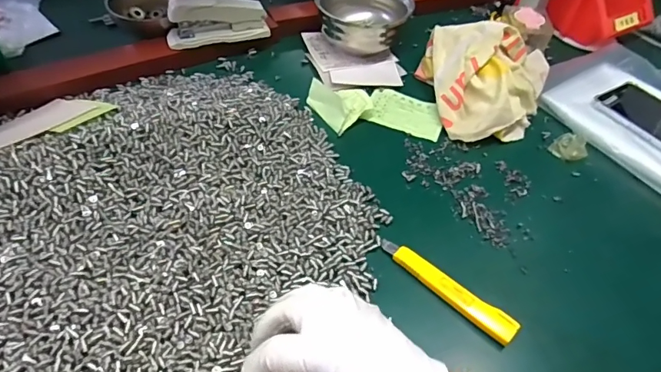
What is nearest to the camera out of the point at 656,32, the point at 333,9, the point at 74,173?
the point at 74,173

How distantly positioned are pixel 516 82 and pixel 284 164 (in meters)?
0.275

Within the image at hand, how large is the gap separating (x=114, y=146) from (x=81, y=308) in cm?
16.2

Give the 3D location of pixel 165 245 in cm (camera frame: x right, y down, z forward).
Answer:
(-14.1, 5.1, 39.2)

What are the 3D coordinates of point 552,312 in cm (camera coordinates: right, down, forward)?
(19.0, 10.8, 39.1)

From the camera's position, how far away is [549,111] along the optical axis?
21.87 inches

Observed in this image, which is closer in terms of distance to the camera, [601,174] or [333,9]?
[601,174]

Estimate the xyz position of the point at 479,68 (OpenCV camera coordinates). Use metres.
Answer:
(0.171, -0.136, 0.525)

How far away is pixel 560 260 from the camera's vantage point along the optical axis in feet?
1.371

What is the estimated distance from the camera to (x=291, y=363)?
0.845 ft

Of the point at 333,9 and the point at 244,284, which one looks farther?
the point at 333,9

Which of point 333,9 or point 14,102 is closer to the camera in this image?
point 14,102

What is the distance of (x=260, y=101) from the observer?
523 mm

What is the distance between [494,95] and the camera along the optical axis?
1.673 feet

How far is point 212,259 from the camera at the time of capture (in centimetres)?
38.7

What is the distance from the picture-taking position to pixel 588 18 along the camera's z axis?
2.042 ft

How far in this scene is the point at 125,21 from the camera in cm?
57.8

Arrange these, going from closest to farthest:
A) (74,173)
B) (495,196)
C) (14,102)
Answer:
(74,173) < (495,196) < (14,102)

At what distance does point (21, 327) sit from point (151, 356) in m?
0.100

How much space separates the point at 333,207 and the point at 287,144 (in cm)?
9.1

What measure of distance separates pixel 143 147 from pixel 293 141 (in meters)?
0.149

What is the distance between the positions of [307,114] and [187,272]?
23.6 centimetres

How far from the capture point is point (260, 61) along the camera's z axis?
0.588 metres
